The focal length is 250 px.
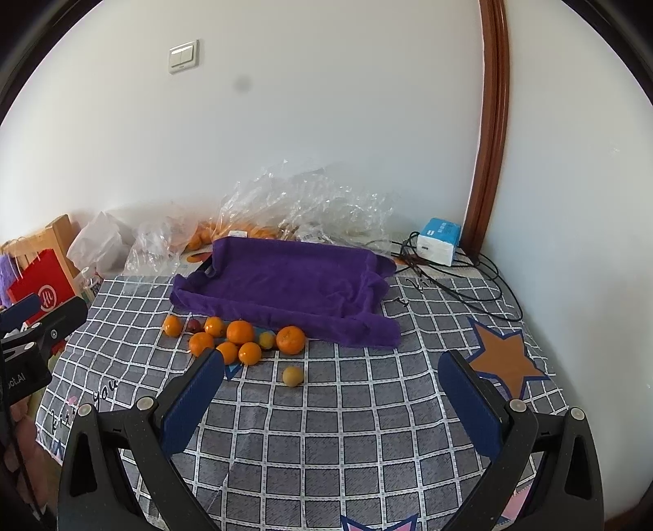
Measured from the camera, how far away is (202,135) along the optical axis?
1.678 feet

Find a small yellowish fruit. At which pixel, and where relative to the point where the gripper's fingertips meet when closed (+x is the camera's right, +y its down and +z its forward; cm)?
[293,376], offset (-4.8, 8.6, 16.7)

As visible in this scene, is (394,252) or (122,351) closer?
(122,351)

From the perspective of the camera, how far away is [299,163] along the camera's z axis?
22.59 inches

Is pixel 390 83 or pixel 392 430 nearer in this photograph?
pixel 392 430

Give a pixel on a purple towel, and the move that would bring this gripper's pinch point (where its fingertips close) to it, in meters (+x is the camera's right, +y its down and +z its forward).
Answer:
[285,282], offset (-0.087, -0.028, 0.337)

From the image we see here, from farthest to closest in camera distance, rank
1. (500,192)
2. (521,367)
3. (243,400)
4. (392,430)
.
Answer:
(500,192) → (521,367) → (243,400) → (392,430)

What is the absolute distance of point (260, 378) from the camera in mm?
309

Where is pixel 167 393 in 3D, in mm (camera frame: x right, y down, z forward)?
(-58, 41, 68)

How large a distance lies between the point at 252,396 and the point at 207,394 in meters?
0.222

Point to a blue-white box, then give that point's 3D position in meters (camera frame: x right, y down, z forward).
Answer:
(439,241), at (0.240, -0.081, 0.519)

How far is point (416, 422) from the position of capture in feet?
0.826

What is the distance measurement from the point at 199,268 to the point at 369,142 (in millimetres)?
484

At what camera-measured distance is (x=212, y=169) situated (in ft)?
1.857

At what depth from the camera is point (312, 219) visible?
57.6cm

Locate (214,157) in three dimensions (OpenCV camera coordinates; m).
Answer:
(-0.304, -0.313, 0.550)

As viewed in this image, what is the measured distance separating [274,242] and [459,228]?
46.3cm

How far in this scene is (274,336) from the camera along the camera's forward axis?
0.351 m

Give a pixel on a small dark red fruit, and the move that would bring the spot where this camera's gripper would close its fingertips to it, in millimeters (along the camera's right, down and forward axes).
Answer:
(193,326), offset (-219, 40, 222)

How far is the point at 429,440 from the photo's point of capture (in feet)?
0.758

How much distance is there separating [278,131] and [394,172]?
308 millimetres
